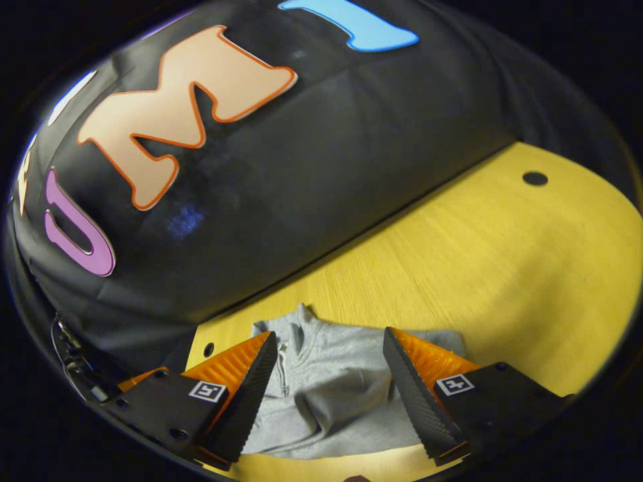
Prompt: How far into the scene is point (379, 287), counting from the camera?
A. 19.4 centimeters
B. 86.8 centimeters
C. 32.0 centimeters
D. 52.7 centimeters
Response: C. 32.0 centimeters

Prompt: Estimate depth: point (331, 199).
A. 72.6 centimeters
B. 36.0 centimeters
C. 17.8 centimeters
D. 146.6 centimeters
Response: B. 36.0 centimeters

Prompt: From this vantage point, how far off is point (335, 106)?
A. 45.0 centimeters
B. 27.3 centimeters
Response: B. 27.3 centimeters

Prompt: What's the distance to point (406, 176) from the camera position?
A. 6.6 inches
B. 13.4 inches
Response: B. 13.4 inches

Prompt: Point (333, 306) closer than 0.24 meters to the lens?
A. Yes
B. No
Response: B. No

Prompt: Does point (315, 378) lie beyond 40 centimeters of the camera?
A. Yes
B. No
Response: B. No

